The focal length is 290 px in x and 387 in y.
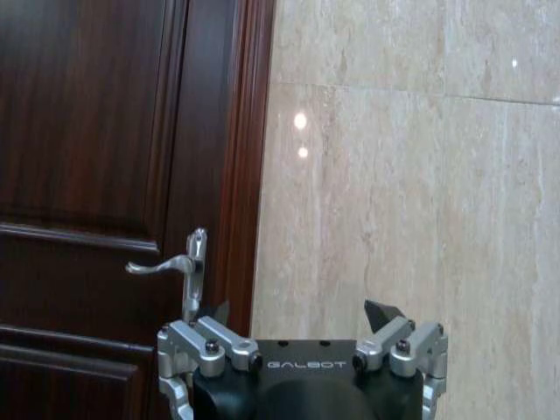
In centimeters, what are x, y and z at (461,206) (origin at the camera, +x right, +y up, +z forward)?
(22.3, 0.8, 35.3)

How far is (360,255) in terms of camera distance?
361 mm

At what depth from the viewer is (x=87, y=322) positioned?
0.488 meters

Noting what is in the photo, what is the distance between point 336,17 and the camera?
386mm

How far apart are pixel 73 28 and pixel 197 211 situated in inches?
14.14

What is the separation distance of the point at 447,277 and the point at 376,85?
0.669 ft

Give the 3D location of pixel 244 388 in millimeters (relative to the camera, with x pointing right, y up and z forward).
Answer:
(-15, -51, 110)

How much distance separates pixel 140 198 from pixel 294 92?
30.3 cm

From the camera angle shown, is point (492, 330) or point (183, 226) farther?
point (183, 226)

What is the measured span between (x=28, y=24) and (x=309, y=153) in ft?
1.919

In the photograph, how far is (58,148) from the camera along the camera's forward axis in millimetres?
517

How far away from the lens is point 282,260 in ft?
1.229

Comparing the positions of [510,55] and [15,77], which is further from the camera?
[15,77]

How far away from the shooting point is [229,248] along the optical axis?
0.372 meters

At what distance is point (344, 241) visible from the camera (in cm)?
36.4

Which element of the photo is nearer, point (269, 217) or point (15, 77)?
point (269, 217)

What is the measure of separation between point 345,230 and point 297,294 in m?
0.086

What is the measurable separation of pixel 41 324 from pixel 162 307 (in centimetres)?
22.1

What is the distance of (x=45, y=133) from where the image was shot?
52.2 centimetres

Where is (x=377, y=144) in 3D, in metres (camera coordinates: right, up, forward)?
(0.123, 0.068, 0.368)

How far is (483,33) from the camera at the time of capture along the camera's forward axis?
1.211 feet
